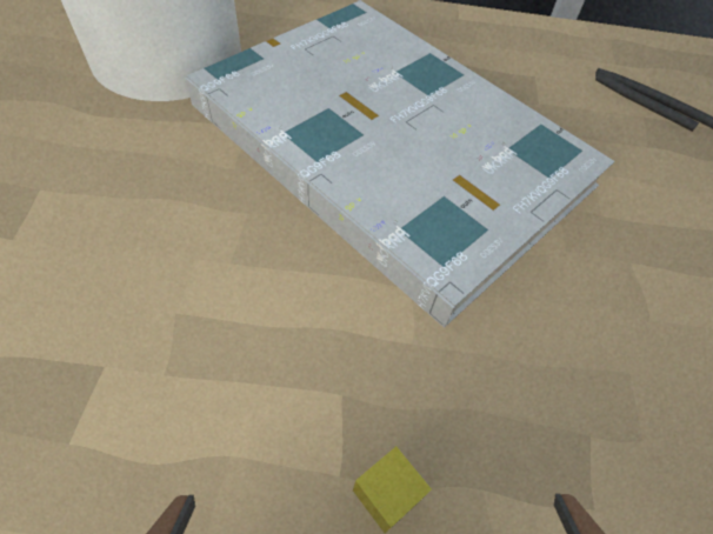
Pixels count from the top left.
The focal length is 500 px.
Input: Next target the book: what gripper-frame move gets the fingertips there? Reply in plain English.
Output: To get to the book: 0.5 in right, 3.5 in up and 5.3 in forward.
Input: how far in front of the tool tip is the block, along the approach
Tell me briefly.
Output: About 0.5 in, forward only.
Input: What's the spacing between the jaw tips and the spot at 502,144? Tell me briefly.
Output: Around 7.3 in to the spot at 502,144.
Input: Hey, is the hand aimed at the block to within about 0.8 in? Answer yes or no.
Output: yes
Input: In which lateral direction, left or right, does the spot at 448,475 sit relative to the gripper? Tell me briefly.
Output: Right for the spot at 448,475.
